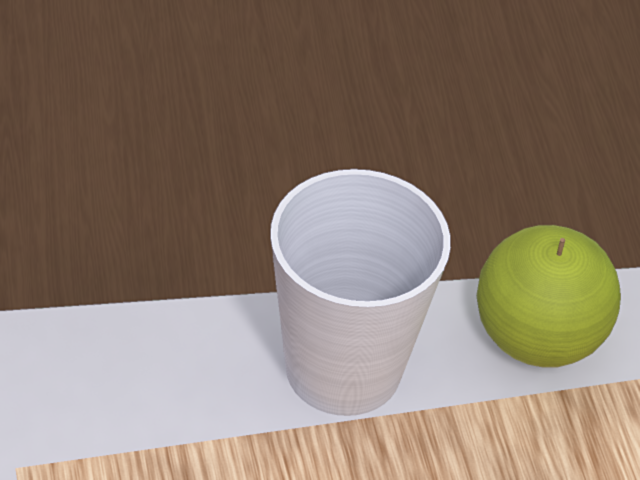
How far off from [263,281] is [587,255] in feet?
3.775

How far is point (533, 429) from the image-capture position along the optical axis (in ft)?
3.054

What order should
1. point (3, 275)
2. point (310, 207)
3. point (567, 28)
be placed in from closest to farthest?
point (310, 207), point (3, 275), point (567, 28)

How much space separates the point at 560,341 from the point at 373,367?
0.093 metres

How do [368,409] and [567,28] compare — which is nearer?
[368,409]

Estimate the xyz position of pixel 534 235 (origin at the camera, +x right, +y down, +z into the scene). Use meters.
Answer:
(0.103, -0.002, 0.930)

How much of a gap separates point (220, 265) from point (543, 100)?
0.458 metres

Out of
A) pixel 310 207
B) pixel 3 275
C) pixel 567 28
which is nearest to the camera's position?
pixel 310 207

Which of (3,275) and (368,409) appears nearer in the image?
(368,409)

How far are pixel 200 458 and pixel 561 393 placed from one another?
7.11 inches

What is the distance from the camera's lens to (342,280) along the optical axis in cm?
94.1

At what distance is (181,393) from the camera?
0.931 m

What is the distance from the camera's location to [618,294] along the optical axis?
0.930 meters

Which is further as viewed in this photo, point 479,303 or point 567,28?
point 567,28

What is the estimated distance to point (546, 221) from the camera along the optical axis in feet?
7.022

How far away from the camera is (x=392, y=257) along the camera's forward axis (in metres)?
0.922

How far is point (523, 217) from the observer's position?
2142 mm

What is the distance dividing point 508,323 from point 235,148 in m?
1.281

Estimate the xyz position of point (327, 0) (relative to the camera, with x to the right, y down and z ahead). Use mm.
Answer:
(9, -291, 2349)

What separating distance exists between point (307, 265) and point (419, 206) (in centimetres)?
6.6

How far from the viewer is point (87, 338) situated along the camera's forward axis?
948 mm

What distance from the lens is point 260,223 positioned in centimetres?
211.0

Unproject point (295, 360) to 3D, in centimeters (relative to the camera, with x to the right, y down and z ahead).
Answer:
(-1.2, 5.7, 90.9)
